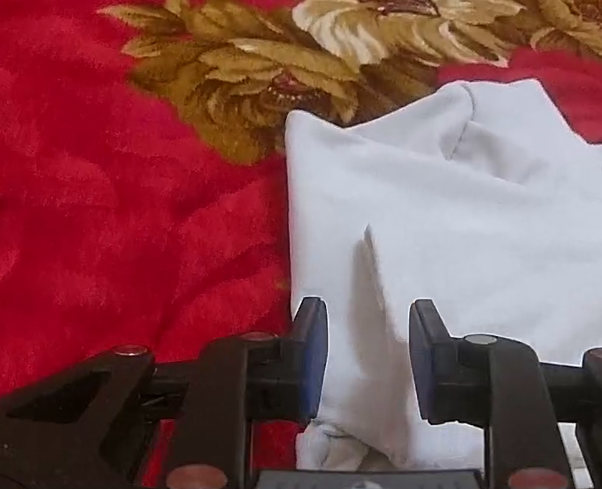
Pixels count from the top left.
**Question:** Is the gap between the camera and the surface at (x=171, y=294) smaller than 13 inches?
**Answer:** Yes.

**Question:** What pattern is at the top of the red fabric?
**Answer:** large gold and cream flowers

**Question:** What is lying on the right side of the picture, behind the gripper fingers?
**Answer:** It is a piece of folded white fabric that looks like a garment.

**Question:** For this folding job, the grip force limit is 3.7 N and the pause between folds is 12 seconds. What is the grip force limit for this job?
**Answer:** The grip force limit is 3.7 N.

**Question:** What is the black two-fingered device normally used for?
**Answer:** gripping and picking things up

